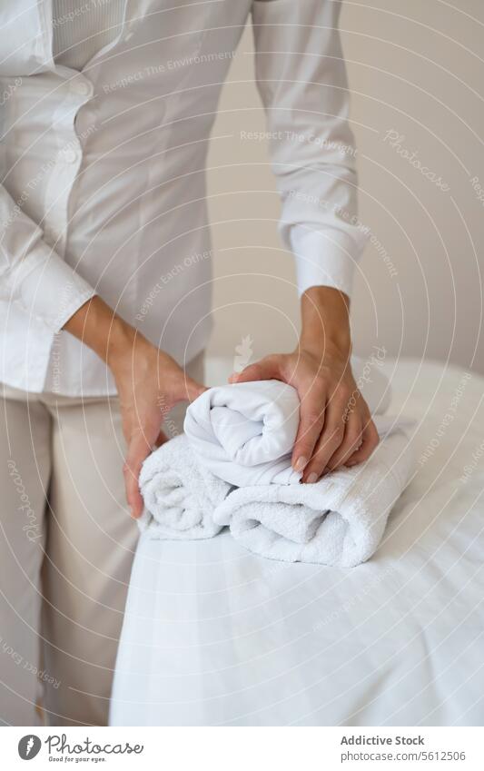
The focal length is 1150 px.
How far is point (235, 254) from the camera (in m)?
1.555
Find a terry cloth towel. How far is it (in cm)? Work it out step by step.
Position in the image: (261, 426)
Edges: (194, 449), (387, 382)
Span in pixels = √((387 - 194)² + (449 - 382)²) = 204 px
Actual span ≈ 19.8 cm
Depth = focal length × actual span / span in pixels = 1150 × 19.8 / 204 = 111.6 cm
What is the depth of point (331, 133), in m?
1.326
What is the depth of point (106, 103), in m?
1.216
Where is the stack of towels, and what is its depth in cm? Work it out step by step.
Position in the image: (268, 484)
Edges: (143, 468), (404, 487)
Span in pixels = √((404 - 143)² + (487 - 468)²) = 262 px
Actual span ≈ 25.7 cm
Depth = focal length × actual span / span in pixels = 1150 × 25.7 / 262 = 112.8 cm
